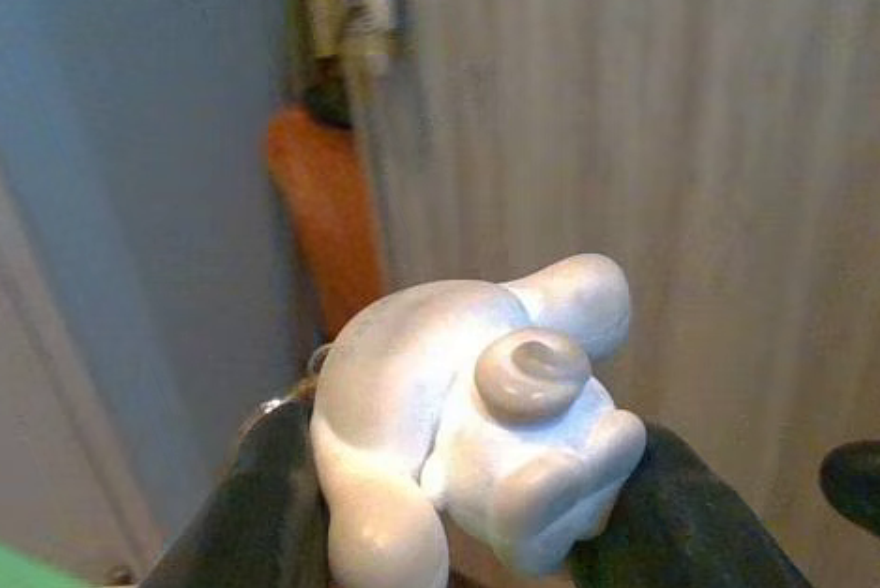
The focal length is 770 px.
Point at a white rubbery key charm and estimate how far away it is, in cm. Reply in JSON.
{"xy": [475, 429], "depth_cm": 8.1}
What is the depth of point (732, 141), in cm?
52.5
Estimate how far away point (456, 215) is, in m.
0.720
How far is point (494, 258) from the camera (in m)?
0.717
